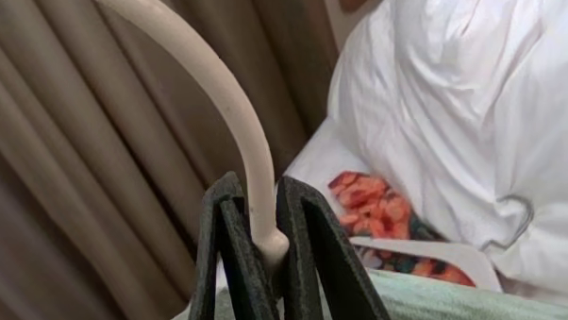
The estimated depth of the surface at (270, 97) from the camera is 83.3 inches.
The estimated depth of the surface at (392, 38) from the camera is 47.1 inches.
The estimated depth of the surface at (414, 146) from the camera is 42.1 inches.
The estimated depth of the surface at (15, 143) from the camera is 59.9 inches.
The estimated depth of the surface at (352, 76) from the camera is 50.2 inches.
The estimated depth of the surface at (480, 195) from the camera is 37.0 inches.
